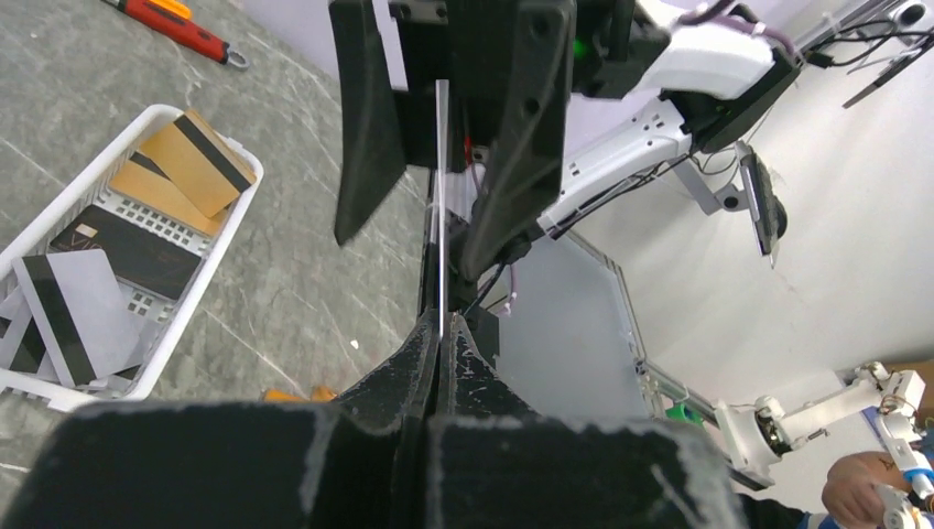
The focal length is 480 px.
(1) Which way is the black card at (150,263) from the fingertips, left or right, and how far in centimetres?
Solution: 23.9 centimetres to the left
(2) how far is the black card at (150,263) in front of gripper along the direction its pointing
(Unit: centimetres)
Solution: About 14.9 centimetres
